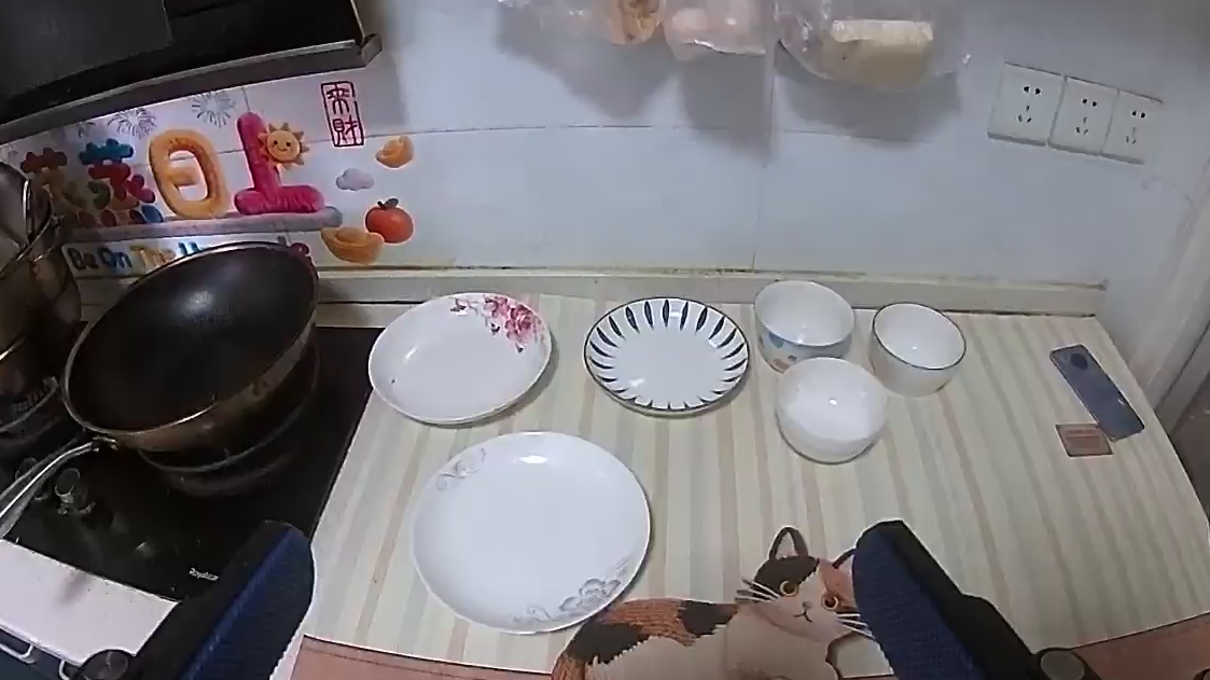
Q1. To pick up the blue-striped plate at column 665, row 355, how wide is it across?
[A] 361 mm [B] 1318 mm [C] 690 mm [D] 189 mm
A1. [D] 189 mm

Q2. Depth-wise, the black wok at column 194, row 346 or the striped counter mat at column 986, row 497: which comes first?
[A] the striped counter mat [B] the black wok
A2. [A] the striped counter mat

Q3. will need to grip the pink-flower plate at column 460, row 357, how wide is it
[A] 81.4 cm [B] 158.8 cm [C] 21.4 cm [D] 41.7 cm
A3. [C] 21.4 cm

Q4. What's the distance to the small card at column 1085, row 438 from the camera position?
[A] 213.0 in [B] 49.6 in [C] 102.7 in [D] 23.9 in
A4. [D] 23.9 in

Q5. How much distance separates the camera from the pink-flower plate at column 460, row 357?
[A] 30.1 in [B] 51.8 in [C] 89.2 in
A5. [A] 30.1 in

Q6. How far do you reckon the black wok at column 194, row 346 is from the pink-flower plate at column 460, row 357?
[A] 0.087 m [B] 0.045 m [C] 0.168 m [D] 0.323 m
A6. [D] 0.323 m

